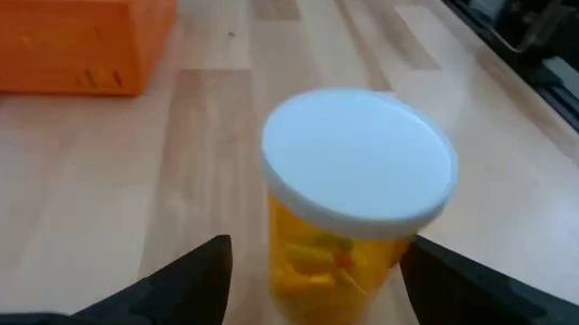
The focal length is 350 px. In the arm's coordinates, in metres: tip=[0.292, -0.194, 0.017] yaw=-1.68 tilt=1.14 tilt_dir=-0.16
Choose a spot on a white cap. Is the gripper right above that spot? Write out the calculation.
White cap: pixel (358, 157)
Where the gripper would land: (320, 251)
Offset right in the picture: about -0.001 m
Offset up in the picture: about -0.008 m (measured in the arm's xy plane; from this camera angle, the point appears above the landing spot)
Picture right, in the arm's axes = (cos(yaw), sin(yaw)) = (cos(-1.68), sin(-1.68)) = (-0.109, -0.994)
Picture up, in the arm's axes = (-sin(yaw), cos(yaw)) = (0.994, -0.109)
Move = offset right * picture right + offset up * picture up = -0.001 * (-0.109, -0.994) + (-0.008) * (0.994, -0.109) = (-0.008, 0.002) m
New position = tip + move = (0.292, -0.194) + (-0.008, 0.002) = (0.284, -0.192) m
Distance to move = sqrt((-0.008)^2 + 0.002^2) = 0.008 m
Lined up (within 0.02 m)? 0.008 < 0.02, so yes
